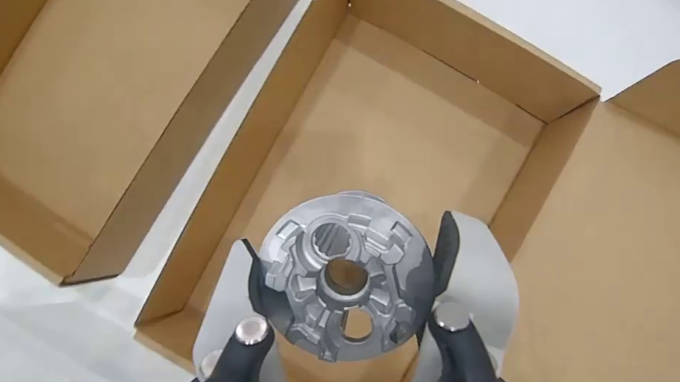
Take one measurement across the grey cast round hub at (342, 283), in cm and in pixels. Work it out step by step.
True size ~ 5.3 cm
Edge pixels: (295, 345), (397, 212)
Apparent size = sqrt((397 - 295)**2 + (345 - 212)**2) = 168 px
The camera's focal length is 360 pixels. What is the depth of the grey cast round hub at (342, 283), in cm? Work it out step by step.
Distance = focal length * true size / apparent size = 360 * 5.3 / 168 = 11.4 cm
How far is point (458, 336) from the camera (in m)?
0.081
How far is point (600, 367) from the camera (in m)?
0.227
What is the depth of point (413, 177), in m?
0.310
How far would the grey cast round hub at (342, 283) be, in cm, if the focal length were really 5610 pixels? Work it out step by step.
Distance = focal length * true size / apparent size = 5610 * 5.3 / 168 = 177.0 cm
